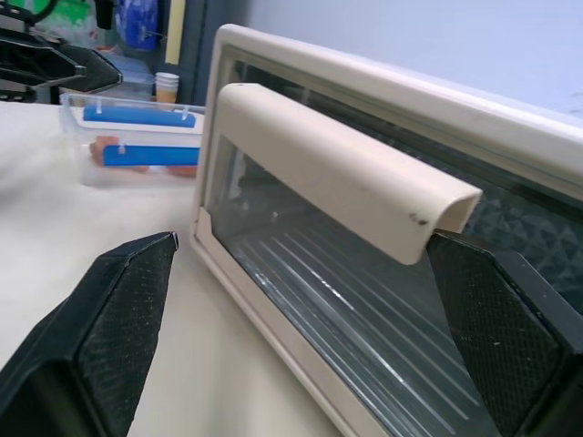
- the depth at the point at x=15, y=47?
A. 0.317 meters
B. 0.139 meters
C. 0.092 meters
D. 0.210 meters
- D. 0.210 meters
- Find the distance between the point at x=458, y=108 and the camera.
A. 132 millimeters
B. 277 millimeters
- A. 132 millimeters
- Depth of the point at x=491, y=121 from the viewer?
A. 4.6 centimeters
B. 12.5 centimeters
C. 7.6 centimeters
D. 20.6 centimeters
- B. 12.5 centimeters
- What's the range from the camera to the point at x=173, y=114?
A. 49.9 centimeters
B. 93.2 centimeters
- A. 49.9 centimeters
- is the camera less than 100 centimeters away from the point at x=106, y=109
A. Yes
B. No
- A. Yes
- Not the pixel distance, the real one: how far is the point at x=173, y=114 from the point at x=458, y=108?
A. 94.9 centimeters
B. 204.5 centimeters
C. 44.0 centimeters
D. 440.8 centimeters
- C. 44.0 centimeters
